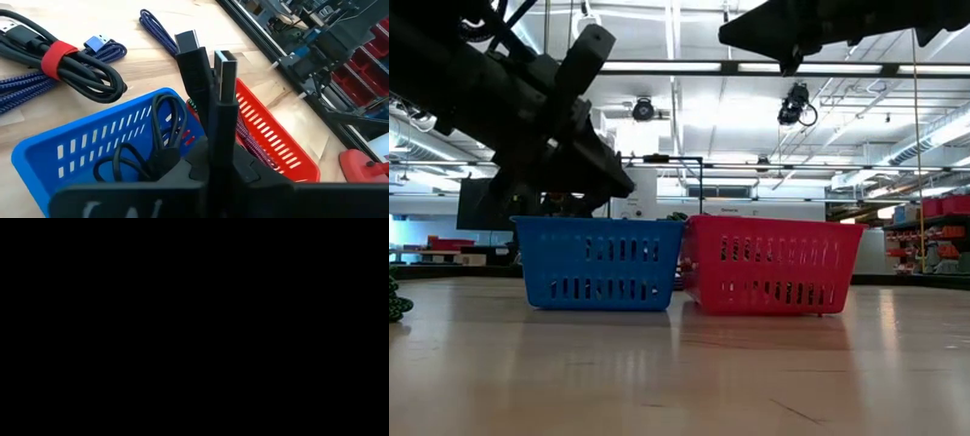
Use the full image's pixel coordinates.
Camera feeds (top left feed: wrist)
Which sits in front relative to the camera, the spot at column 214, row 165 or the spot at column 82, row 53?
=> The spot at column 214, row 165.
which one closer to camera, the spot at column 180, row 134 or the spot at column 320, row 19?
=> The spot at column 180, row 134.
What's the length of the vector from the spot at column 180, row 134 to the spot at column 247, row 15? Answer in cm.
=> Approximately 59.3 centimetres.
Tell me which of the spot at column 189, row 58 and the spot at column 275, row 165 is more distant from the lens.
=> The spot at column 275, row 165.
